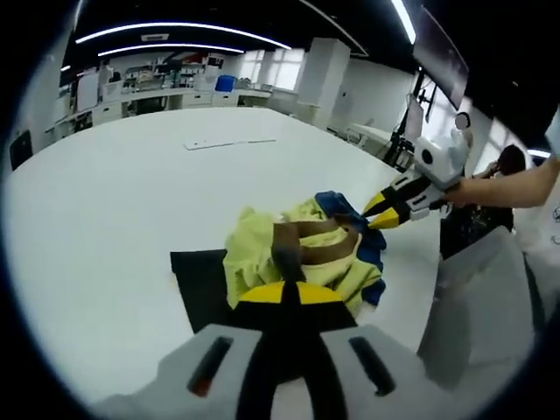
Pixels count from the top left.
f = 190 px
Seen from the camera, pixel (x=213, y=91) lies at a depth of 1.9 meters.
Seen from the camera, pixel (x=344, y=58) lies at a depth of 3.4 meters.
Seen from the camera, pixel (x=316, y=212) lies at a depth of 0.3 meters.
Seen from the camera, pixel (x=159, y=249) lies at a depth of 0.2 meters.
